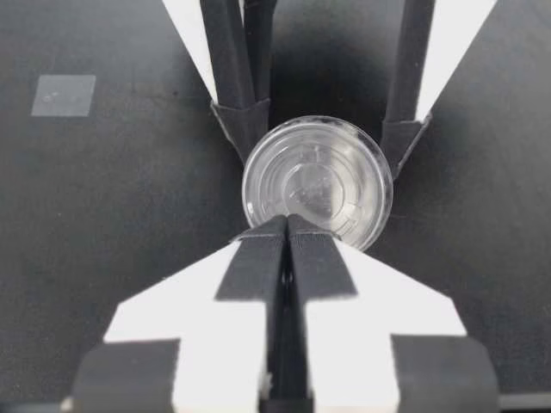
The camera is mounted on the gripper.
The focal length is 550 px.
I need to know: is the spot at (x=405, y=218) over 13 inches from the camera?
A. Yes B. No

B. No

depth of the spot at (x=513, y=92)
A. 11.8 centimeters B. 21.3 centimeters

B. 21.3 centimeters

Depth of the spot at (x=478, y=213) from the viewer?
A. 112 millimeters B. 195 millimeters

B. 195 millimeters

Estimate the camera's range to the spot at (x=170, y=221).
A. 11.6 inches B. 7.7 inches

B. 7.7 inches

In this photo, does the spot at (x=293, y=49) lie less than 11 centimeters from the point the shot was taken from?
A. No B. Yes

A. No

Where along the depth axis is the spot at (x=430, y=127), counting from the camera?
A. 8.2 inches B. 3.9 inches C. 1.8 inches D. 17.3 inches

A. 8.2 inches

